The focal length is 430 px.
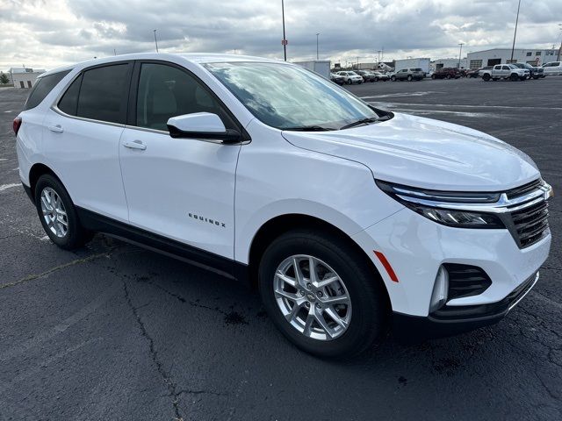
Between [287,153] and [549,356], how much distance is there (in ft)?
6.76

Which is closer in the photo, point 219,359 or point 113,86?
point 219,359

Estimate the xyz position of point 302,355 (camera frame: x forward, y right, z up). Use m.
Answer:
(2.79, 0.14, -0.93)

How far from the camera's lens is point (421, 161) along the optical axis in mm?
2287

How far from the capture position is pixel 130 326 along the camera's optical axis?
3.15m

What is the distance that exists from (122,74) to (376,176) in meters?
2.48

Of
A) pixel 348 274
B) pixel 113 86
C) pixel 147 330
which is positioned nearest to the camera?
pixel 348 274

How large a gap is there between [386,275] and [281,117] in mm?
1268

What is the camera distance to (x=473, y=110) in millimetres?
16547

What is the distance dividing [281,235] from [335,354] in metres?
0.79

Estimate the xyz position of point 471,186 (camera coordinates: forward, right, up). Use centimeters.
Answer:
(218, 96, 12)

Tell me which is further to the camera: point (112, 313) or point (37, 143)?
point (37, 143)

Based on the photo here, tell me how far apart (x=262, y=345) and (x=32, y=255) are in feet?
9.59

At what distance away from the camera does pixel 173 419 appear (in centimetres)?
231

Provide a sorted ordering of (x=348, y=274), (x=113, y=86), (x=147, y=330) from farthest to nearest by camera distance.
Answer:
(x=113, y=86) → (x=147, y=330) → (x=348, y=274)

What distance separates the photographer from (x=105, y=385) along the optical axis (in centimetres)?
256

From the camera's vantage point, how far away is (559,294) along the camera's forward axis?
3.41 m

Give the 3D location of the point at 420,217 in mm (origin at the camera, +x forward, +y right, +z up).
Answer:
(2115, 678, -32)

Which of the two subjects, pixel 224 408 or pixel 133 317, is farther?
pixel 133 317

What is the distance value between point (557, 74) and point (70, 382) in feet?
231

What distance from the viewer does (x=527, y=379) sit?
2.52 meters

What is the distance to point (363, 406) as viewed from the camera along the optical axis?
236 cm

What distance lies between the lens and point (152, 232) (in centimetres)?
340
